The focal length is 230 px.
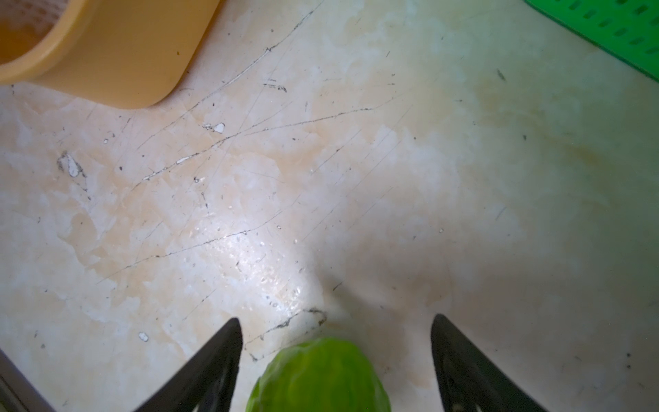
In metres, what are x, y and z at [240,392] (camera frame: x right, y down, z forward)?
(-0.058, 0.113, 0.146)

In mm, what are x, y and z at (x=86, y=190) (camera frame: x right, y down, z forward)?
(-176, -8, 166)

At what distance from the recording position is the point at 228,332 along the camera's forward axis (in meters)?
0.087

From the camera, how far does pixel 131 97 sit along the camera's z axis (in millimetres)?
136

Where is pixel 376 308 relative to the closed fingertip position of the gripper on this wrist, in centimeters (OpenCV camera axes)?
(2.5, 0.7, 3.9)

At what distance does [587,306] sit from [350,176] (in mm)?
138

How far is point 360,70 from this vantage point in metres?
0.138

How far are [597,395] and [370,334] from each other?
116 mm

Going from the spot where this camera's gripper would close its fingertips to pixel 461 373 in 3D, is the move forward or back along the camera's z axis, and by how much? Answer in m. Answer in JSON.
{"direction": "back", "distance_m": 0.017}

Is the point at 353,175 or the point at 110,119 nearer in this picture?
the point at 353,175

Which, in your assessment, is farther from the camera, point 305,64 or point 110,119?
point 110,119

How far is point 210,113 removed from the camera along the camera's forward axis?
15.2cm

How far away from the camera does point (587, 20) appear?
0.116 meters

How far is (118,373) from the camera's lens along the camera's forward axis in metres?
0.160

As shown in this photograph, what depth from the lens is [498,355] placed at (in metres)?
0.125

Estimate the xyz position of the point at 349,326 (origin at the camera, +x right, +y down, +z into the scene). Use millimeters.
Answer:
(10, 69, 137)

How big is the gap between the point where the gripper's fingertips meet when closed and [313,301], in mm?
47

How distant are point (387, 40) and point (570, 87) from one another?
0.327ft

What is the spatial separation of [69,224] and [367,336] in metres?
0.222

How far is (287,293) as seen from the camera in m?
0.143

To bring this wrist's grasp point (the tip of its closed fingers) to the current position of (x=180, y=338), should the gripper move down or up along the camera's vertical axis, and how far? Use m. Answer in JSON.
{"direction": "down", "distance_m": 0.033}

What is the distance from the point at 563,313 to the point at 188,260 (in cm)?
21.9

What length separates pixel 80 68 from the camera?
0.105 metres

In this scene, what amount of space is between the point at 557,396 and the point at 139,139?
0.946ft
